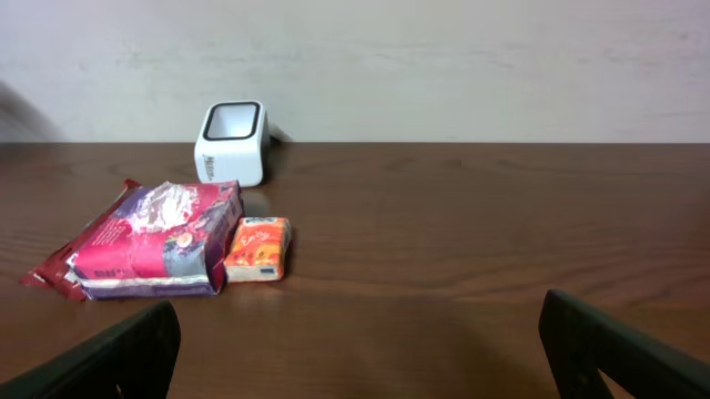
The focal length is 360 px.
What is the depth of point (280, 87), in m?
0.572
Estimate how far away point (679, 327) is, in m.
0.279
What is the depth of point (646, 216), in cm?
40.6
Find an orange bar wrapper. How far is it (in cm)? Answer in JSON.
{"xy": [262, 237], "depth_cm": 34.4}
